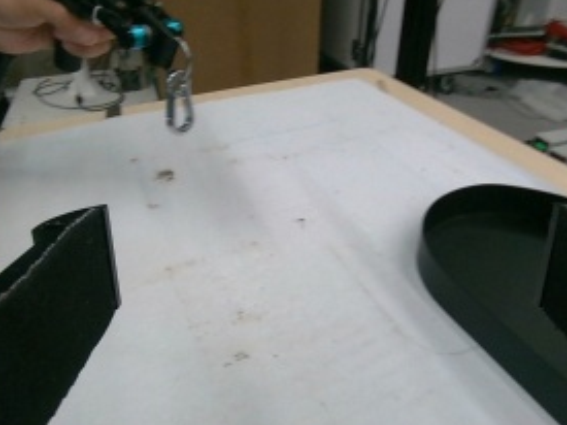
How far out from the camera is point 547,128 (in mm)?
2085

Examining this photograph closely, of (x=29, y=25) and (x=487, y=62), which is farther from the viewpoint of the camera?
(x=487, y=62)

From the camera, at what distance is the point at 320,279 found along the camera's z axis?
33.0cm

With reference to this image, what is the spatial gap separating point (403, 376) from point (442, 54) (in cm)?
253.9

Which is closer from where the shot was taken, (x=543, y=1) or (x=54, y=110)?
(x=54, y=110)

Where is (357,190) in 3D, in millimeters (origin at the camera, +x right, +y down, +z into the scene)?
(71, -21, 428)

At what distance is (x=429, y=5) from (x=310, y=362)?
1.36m

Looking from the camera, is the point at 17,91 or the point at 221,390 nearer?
the point at 221,390

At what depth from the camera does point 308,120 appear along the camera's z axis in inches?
22.24

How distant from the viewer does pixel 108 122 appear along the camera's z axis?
56.5 cm

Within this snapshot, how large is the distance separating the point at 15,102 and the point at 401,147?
2228 millimetres

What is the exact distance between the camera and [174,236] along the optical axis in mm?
373

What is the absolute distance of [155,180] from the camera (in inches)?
17.64

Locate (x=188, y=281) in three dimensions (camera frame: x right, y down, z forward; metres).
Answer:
(-0.070, 0.051, 0.330)

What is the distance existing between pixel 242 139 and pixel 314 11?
1.72m

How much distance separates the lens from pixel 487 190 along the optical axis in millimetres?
377

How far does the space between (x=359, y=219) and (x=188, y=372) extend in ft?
0.64

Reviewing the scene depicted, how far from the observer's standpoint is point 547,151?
1.60 meters

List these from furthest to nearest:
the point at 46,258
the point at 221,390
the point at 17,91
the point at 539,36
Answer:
the point at 539,36, the point at 17,91, the point at 221,390, the point at 46,258

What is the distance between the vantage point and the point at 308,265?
0.34 metres

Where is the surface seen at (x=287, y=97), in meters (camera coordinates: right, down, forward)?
(0.006, -0.161, 0.628)

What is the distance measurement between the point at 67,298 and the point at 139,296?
258 millimetres

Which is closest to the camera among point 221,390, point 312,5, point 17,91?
point 221,390
